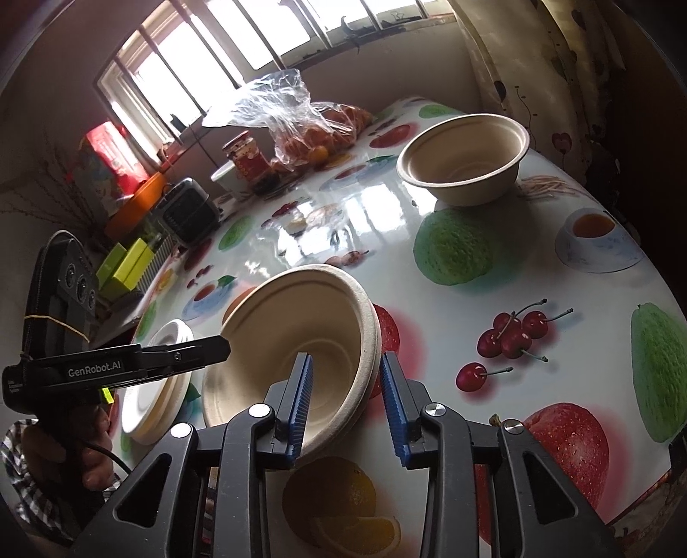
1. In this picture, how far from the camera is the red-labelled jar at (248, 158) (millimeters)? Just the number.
444
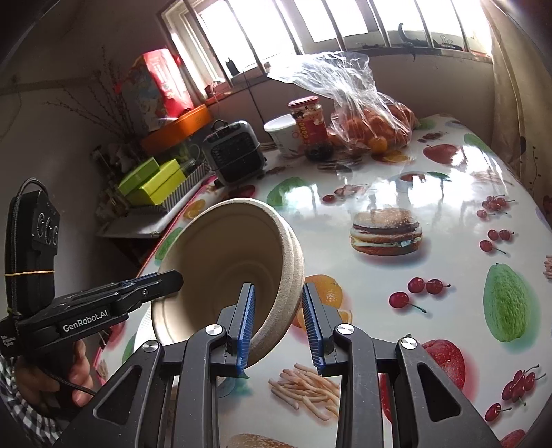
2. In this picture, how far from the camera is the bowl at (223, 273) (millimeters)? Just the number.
185
